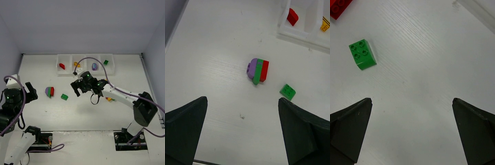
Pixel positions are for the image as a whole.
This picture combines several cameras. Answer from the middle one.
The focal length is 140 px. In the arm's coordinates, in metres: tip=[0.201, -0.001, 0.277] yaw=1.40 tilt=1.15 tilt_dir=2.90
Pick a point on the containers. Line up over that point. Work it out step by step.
Containers: at (309, 38)
Going straight down, the gripper lands at: (230, 113)
Error right in the picture ≈ 0.268 m
Error up in the picture ≈ 0.260 m
Picture right, in the arm's axes = (cos(yaw), sin(yaw)) = (cos(1.40), sin(1.40)) = (0.170, 0.985)
Picture up, in the arm's axes = (-sin(yaw), cos(yaw)) = (-0.985, 0.170)
Move = error right · picture right + error up · picture up = 0.268 · (0.170, 0.985) + 0.260 · (-0.985, 0.170) = (-0.211, 0.308) m
New position = tip + move = (0.201, -0.001) + (-0.211, 0.308) = (-0.010, 0.307) m
Length of the move = √((-0.211)² + 0.308²) = 0.373 m
Lined up already (within 0.02 m)? 0.373 ≥ 0.02, so no
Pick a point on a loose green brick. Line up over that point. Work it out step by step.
Loose green brick: at (288, 90)
Going straight down, the gripper lands at: (230, 113)
Error right in the picture ≈ 0.180 m
Error up in the picture ≈ 0.072 m
Picture right, in the arm's axes = (cos(yaw), sin(yaw)) = (cos(1.40), sin(1.40)) = (0.170, 0.985)
Picture up, in the arm's axes = (-sin(yaw), cos(yaw)) = (-0.985, 0.170)
Move = error right · picture right + error up · picture up = 0.180 · (0.170, 0.985) + 0.072 · (-0.985, 0.170) = (-0.040, 0.190) m
New position = tip + move = (0.201, -0.001) + (-0.040, 0.190) = (0.161, 0.189) m
Length of the move = √((-0.040)² + 0.190²) = 0.194 m
Lined up already (within 0.02 m)? 0.194 ≥ 0.02, so no
